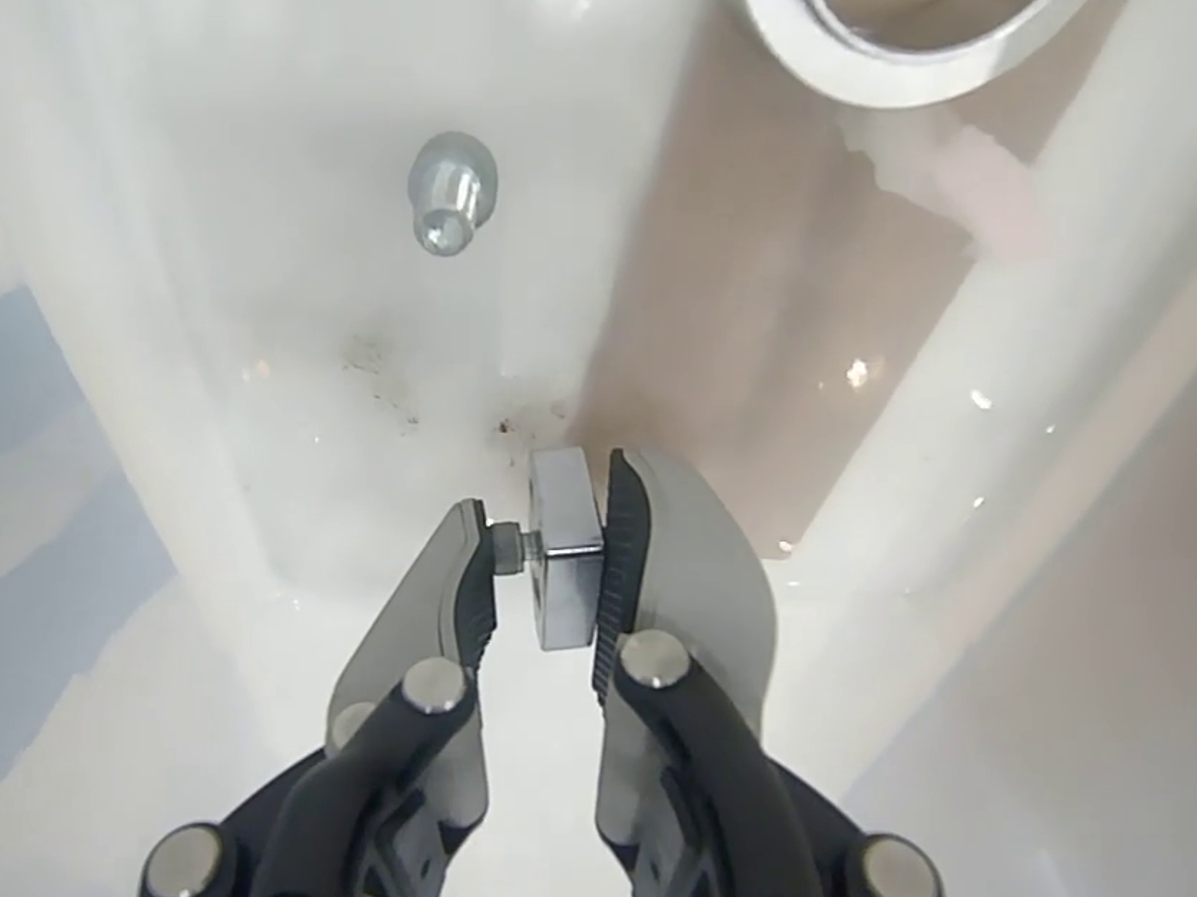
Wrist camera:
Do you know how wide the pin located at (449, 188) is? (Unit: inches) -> 0.5
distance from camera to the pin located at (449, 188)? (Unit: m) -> 0.098
